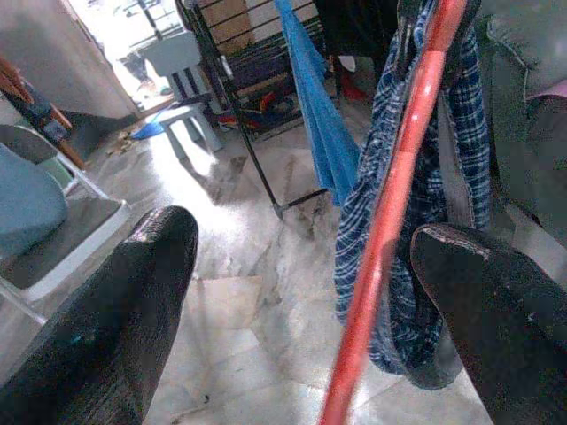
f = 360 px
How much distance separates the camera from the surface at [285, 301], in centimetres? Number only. 110.4
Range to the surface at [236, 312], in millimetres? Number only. 1137
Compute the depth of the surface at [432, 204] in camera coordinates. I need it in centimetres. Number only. 32.7
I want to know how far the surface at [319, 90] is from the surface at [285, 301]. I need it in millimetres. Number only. 651
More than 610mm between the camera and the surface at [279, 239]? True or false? True
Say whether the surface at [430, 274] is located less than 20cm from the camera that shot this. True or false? True
